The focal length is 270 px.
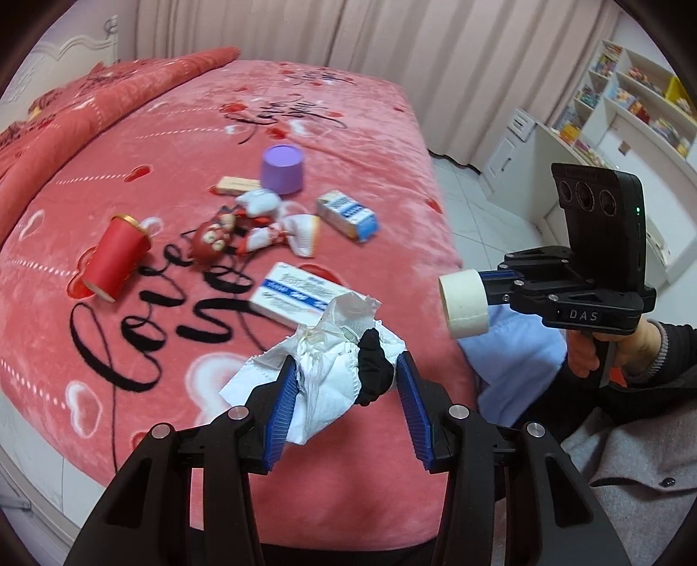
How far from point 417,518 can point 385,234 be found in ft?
1.094

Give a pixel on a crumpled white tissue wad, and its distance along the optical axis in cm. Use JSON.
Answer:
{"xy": [327, 370], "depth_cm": 10.2}

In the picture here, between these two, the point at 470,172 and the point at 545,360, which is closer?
the point at 545,360

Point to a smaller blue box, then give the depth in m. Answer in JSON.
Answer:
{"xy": [346, 214], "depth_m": 0.314}

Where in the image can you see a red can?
[116, 257]

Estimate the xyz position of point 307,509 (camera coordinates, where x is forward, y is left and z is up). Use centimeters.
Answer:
(16.5, 3.1, -16.7)

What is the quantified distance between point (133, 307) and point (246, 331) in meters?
0.136

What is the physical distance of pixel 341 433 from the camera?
206 millimetres

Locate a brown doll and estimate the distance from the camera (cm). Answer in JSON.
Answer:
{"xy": [214, 237], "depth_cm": 25.9}

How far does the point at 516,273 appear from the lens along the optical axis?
16.5 centimetres

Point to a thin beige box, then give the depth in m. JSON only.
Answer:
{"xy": [235, 185], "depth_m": 0.331}

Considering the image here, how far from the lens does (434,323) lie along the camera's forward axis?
29.4 cm

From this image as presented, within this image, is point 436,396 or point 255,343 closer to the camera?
point 436,396

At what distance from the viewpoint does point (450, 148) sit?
1.701 m

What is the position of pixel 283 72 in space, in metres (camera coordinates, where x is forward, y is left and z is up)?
(0.841, 0.274, 1.001)

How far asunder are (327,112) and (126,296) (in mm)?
653

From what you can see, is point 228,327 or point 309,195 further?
point 309,195

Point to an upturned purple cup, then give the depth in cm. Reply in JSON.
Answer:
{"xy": [282, 169], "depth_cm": 30.7}

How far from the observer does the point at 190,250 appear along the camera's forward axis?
0.830ft

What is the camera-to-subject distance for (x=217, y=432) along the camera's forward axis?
6.5 centimetres

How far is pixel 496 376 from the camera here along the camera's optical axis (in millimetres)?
282

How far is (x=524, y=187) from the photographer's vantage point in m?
1.449

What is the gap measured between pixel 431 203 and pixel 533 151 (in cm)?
150.0
